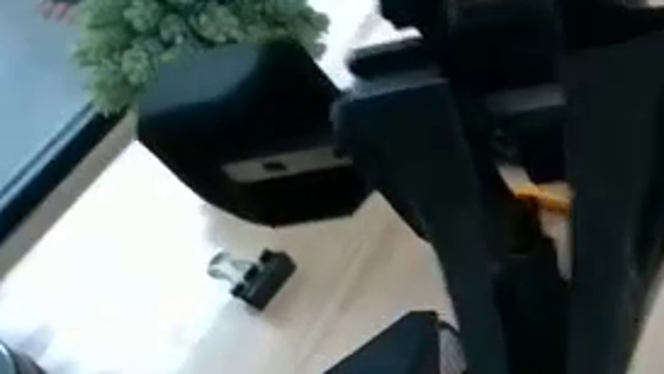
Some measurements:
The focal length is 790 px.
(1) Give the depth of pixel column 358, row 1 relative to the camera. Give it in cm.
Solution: Pixel column 358, row 1 sits about 61.4 cm away.
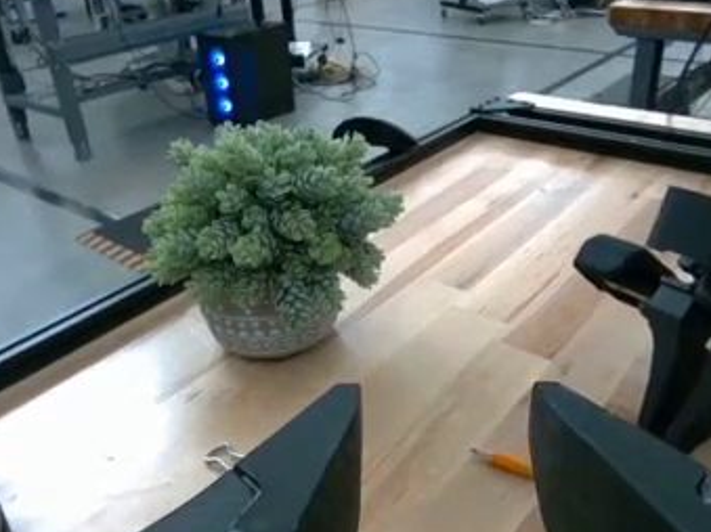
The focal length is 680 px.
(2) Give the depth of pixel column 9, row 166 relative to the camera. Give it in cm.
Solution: Pixel column 9, row 166 sits about 346.4 cm away.
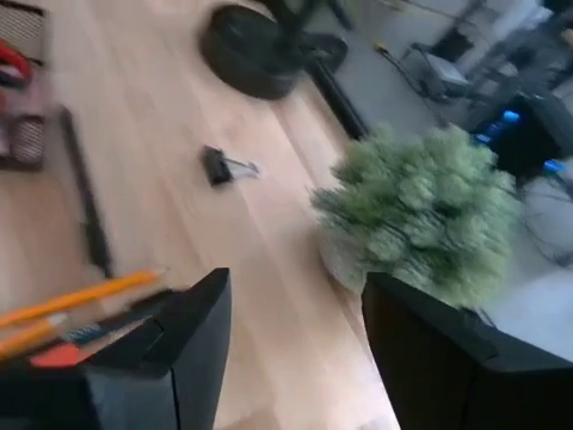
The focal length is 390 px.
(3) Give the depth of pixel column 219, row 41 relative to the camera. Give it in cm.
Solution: Pixel column 219, row 41 sits about 39.7 cm away.
